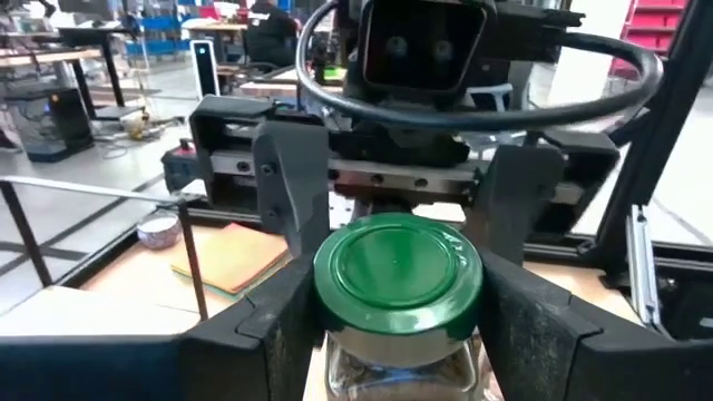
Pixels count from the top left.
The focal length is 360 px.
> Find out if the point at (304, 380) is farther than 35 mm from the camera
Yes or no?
yes
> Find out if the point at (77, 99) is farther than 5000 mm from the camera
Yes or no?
no
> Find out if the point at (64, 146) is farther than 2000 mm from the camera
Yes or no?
yes
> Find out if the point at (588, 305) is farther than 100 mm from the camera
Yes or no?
no
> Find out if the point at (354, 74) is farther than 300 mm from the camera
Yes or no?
no
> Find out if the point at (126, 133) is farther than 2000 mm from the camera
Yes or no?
yes
